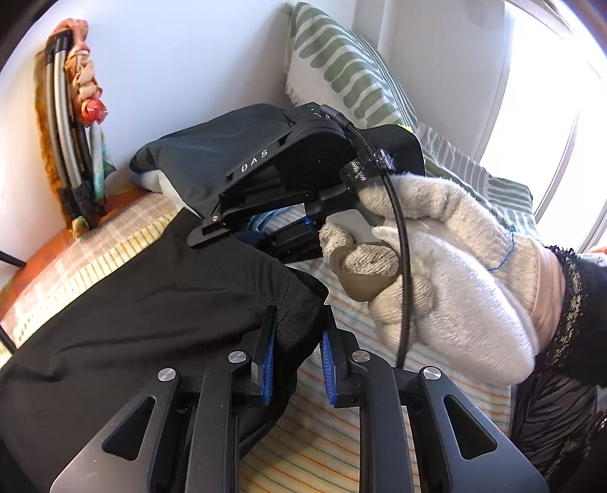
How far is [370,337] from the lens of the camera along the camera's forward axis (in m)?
0.182

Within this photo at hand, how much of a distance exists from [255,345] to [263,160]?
0.094 m

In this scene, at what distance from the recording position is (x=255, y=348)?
0.265 feet

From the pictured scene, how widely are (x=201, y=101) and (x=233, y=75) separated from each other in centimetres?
10.9

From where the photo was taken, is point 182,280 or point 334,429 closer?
point 334,429

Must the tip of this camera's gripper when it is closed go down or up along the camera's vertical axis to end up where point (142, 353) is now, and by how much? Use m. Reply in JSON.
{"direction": "down", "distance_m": 0.036}

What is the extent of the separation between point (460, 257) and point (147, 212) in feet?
1.124

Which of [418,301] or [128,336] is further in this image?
[128,336]

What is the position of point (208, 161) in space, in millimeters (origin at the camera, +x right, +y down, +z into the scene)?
(-103, -102, 235)

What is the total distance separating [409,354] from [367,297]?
109 millimetres

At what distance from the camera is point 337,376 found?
0.227 ft

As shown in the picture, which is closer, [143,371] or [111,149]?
[143,371]

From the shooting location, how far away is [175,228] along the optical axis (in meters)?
0.197

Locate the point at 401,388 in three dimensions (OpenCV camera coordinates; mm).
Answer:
(34, 46, 63)

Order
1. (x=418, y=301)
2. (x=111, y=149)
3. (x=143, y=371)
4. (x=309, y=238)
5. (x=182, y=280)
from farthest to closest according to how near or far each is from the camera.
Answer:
(x=111, y=149) > (x=309, y=238) > (x=182, y=280) > (x=143, y=371) > (x=418, y=301)

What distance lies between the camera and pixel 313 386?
0.491ft

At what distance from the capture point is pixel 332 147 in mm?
112

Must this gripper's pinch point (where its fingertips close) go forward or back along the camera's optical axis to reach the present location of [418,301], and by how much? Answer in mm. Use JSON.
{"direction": "back", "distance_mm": 39}

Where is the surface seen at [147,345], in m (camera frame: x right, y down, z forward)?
(-0.105, 0.065, 0.127)

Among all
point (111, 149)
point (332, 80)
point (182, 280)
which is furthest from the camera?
point (332, 80)

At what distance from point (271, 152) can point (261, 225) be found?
5.04 inches

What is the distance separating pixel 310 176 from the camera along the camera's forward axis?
0.127 m

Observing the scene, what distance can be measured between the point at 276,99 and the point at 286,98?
0.051 metres

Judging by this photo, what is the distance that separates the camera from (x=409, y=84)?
90.9cm

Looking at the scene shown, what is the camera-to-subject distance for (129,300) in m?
0.152

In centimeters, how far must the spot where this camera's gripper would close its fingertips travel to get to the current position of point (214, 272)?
7.2

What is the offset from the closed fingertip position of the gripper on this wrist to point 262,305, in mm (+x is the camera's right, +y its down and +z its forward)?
(-23, 0, 15)
